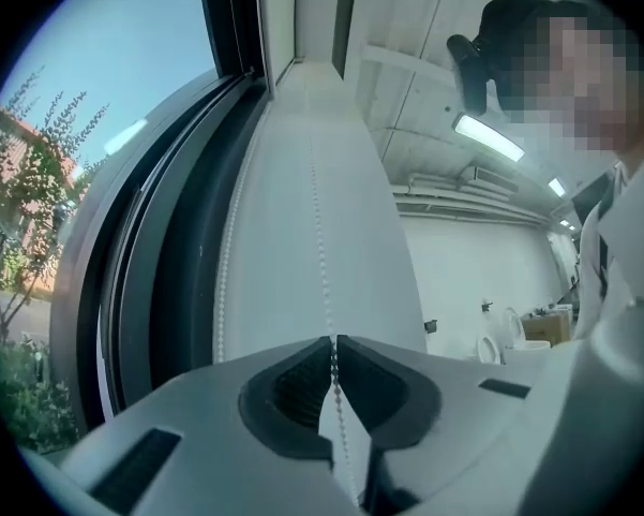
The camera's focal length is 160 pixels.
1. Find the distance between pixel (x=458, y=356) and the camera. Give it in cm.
around 135.7 cm
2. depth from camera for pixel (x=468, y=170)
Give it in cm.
around 149.1 cm
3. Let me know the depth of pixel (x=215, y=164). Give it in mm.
around 177 mm
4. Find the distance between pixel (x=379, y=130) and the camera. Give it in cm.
around 124.4 cm
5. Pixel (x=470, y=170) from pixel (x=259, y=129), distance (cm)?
around 254.4 cm
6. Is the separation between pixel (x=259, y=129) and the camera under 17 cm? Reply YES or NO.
NO
